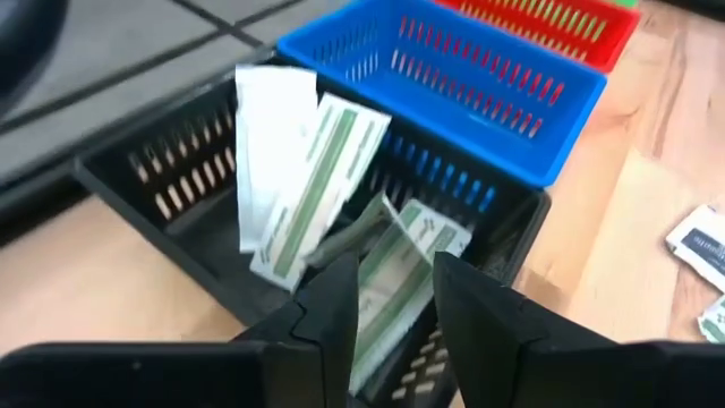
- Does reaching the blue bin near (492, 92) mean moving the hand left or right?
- right
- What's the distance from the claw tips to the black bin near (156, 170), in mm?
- 121 millimeters
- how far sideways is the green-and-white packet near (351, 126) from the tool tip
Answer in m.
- 0.017 meters to the left
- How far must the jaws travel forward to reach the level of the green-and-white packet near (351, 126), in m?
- 0.078 meters
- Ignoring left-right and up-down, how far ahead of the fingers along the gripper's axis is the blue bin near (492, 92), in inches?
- 6.3 inches
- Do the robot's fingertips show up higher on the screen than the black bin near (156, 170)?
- no
